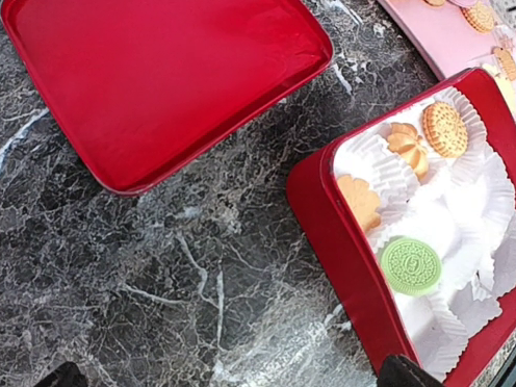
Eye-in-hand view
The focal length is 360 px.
- To slide the pink tray at (445, 40) toward the centre of the photo, which side of it should you push on, right or left? Return JSON.
- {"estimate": "right"}
- To get the pink tray at (445, 40) out of the picture by the shortest sideways route, do I slide it left or right? Return JSON.
- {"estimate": "right"}
- Is nudging the red lid to the left in the camera frame the way to close the gap between it and the gripper? Return JSON.
- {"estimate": "no"}
